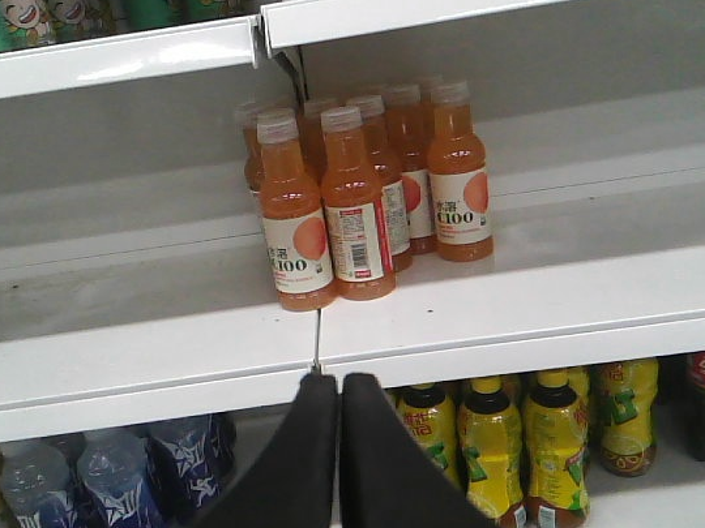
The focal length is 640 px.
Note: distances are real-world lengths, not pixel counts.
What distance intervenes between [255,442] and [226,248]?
297 millimetres

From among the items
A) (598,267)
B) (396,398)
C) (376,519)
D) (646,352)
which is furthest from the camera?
(396,398)

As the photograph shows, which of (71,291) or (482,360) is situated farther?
(71,291)

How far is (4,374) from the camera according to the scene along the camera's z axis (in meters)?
0.64

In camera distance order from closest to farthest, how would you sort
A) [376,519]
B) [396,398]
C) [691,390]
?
[376,519], [396,398], [691,390]

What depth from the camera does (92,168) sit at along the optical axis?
85.4 cm

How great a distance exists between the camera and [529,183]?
0.87 m

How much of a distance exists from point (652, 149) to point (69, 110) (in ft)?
2.48

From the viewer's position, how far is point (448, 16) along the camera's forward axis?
0.46 m

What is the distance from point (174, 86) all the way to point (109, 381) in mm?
400

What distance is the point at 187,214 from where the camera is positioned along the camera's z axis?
0.88m

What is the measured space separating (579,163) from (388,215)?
1.042 ft

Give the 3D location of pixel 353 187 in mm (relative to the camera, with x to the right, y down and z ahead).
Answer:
(0, -76, 640)

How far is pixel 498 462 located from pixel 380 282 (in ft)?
0.75

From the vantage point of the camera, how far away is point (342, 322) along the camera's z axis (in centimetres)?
64.1

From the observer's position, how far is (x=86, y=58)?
461 millimetres

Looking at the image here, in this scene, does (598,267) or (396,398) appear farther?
(396,398)

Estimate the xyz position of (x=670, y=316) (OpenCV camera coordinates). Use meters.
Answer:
(0.272, 0.045, 0.564)

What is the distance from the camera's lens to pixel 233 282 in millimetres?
776

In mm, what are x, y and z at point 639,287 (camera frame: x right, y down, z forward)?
(271, 22, 621)

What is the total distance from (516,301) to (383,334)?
0.13m

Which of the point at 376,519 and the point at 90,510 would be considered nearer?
the point at 376,519

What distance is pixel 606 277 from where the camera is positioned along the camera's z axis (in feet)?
2.13
